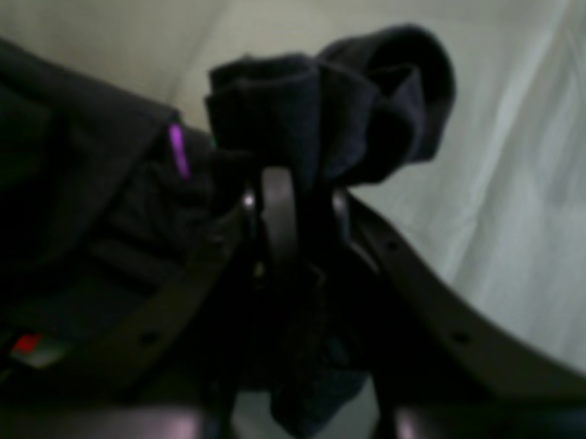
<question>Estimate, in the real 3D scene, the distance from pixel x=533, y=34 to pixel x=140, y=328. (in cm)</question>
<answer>34.7</answer>
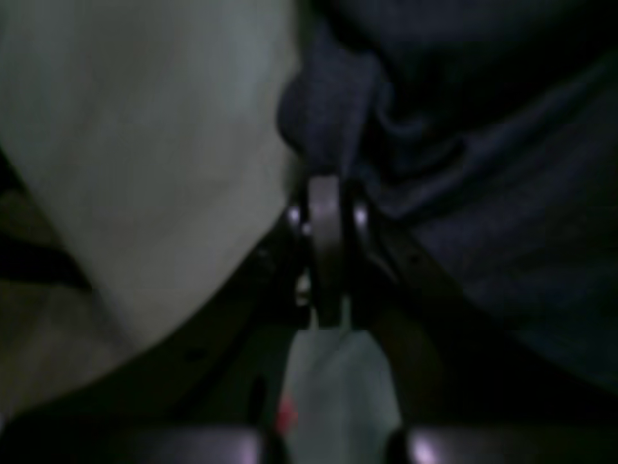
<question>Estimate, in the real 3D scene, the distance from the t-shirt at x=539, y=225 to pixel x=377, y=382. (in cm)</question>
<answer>9.1</answer>
